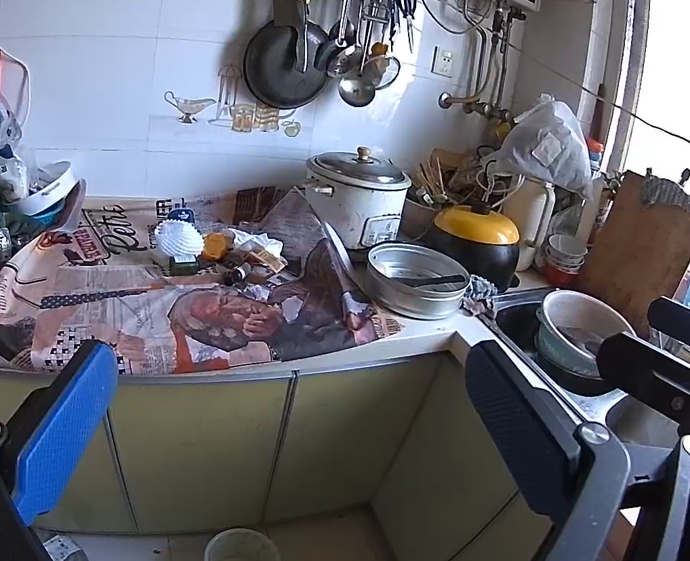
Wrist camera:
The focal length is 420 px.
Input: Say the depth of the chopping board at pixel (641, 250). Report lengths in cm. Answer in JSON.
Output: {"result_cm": 90.7}
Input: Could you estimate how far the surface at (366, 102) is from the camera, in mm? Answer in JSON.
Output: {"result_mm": 995}
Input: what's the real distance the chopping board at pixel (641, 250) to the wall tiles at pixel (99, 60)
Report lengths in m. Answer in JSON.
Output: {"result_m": 1.463}
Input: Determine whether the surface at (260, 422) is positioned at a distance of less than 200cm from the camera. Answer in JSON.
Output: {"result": true}
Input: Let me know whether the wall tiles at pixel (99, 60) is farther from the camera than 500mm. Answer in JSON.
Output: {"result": true}
